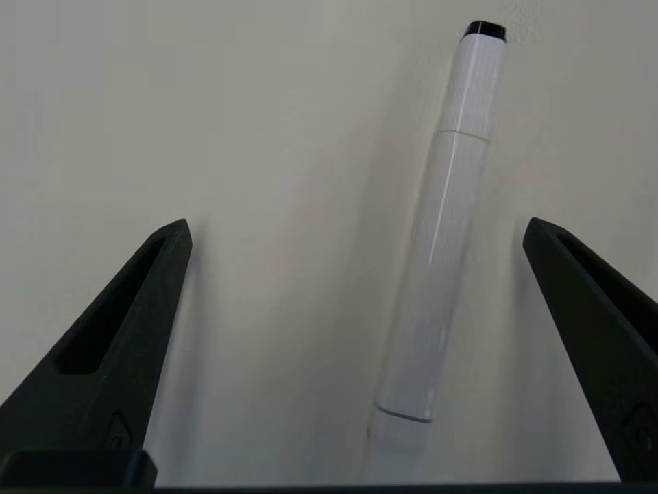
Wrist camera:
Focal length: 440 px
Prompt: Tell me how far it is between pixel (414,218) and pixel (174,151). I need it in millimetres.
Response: 79

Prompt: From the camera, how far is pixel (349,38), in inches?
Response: 5.7

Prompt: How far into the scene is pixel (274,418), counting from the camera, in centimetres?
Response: 13.4

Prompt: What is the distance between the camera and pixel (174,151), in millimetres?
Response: 142

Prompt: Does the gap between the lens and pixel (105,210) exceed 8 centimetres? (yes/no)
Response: Yes

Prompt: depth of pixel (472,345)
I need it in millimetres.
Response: 136

